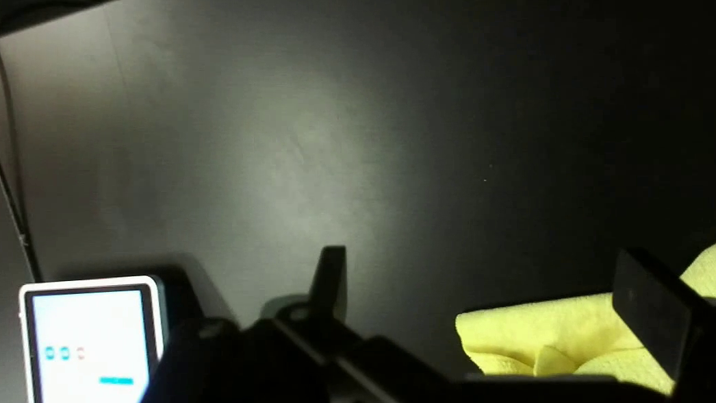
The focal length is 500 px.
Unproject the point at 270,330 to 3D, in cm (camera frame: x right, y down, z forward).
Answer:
(-2.0, 3.0, 11.7)

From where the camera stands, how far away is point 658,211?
1.330 ft

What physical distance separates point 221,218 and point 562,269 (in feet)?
1.27

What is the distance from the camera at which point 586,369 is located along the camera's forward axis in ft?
1.44

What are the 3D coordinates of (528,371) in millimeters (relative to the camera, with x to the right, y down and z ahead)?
(164, 162, 475)

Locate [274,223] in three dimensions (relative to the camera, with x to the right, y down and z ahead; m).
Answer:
(-0.094, 0.025, 0.580)

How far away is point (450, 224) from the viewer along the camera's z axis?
1.601 feet

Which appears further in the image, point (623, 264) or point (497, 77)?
point (497, 77)

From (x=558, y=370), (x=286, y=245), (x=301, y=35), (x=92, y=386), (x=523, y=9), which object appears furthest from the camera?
(x=92, y=386)

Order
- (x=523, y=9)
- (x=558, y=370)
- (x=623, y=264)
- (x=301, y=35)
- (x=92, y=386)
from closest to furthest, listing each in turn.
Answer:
(x=623, y=264), (x=523, y=9), (x=558, y=370), (x=301, y=35), (x=92, y=386)

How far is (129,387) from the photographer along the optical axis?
26.39 inches

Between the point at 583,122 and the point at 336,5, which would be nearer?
the point at 583,122

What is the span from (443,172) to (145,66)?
1.210 ft

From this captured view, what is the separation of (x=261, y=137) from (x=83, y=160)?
11.23 inches

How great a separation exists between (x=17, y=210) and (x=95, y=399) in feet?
0.98

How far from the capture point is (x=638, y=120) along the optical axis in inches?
15.45

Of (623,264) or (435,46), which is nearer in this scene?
(623,264)

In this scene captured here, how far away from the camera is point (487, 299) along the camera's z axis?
0.49 meters

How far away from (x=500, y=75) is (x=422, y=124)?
8.4 centimetres

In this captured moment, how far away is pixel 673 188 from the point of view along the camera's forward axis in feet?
1.30

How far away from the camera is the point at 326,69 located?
49.7 cm

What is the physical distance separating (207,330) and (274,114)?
1.473ft

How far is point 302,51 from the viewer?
503 millimetres
